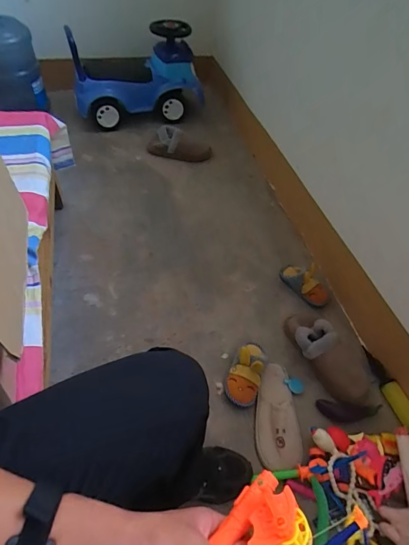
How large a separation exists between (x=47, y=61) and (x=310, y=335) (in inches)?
61.79

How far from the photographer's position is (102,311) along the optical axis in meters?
0.997

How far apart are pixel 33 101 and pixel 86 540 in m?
1.727

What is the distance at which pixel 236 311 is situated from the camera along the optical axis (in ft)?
3.460

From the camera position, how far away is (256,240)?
1.237 meters

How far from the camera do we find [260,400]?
2.800 feet

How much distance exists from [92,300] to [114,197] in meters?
0.466

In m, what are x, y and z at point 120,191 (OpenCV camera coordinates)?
(-0.314, -0.301, 1.325)

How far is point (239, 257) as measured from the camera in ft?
3.907

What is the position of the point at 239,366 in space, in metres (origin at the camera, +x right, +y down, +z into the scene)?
(0.087, 0.233, 0.879)

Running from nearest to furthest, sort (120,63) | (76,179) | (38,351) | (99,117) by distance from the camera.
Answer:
1. (38,351)
2. (76,179)
3. (99,117)
4. (120,63)

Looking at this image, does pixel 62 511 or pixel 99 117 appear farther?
pixel 99 117

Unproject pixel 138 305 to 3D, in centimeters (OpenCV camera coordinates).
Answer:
(-19.8, 9.7, 106.0)

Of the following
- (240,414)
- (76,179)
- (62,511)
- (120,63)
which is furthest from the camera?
(120,63)

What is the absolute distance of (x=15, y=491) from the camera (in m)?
0.287

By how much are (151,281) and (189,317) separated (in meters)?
0.176

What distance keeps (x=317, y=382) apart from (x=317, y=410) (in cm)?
6.7

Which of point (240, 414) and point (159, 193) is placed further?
point (159, 193)

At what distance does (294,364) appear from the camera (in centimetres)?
95.0

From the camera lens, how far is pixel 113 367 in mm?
415

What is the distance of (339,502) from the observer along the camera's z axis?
2.364ft

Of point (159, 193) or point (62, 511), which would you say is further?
point (159, 193)

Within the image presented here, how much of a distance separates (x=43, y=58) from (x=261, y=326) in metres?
1.497
